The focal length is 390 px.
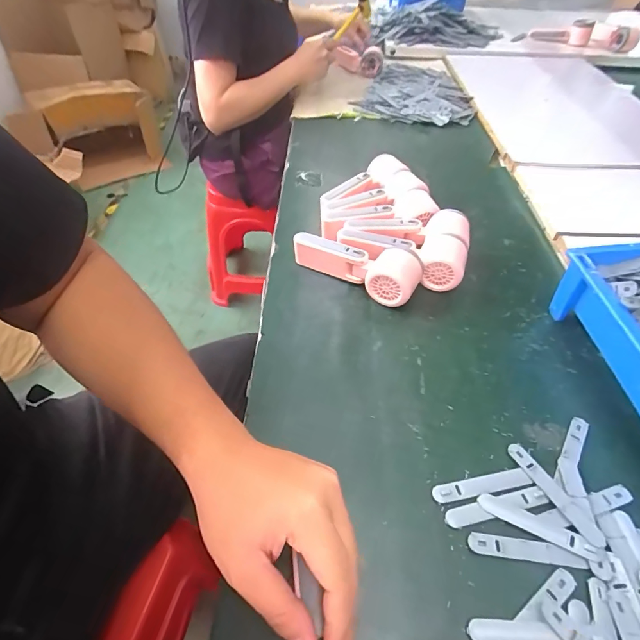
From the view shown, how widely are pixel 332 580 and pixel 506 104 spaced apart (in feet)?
4.869

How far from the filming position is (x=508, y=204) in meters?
0.653

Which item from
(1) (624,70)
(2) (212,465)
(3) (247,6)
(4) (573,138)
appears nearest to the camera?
(2) (212,465)

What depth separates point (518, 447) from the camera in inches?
13.99

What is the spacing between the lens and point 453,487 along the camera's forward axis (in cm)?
33.1

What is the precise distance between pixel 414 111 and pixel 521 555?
883 millimetres

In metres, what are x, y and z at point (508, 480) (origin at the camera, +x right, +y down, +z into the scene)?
(0.168, 0.143, 0.336)

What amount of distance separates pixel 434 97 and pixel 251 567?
3.204ft

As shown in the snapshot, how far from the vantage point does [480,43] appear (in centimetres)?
118.6

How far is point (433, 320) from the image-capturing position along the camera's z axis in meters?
0.478

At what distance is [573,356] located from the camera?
0.437 metres

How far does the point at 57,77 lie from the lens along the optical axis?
6.733 feet

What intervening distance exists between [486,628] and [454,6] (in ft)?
5.034

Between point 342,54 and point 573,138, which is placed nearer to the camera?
point 342,54

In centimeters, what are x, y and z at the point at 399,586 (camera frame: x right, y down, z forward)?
(6.0, 20.2, 28.4)

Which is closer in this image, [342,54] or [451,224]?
[451,224]

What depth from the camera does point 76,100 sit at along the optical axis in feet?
6.650

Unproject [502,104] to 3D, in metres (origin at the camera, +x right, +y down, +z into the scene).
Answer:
(0.597, -0.696, 1.291)

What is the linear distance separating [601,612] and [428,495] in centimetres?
13.8

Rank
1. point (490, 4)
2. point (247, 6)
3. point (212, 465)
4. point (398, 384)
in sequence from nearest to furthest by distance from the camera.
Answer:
point (212, 465) < point (398, 384) < point (247, 6) < point (490, 4)

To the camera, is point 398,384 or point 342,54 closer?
point 398,384

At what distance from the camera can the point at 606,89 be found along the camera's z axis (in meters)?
0.994

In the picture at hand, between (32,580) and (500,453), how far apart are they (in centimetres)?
41.1
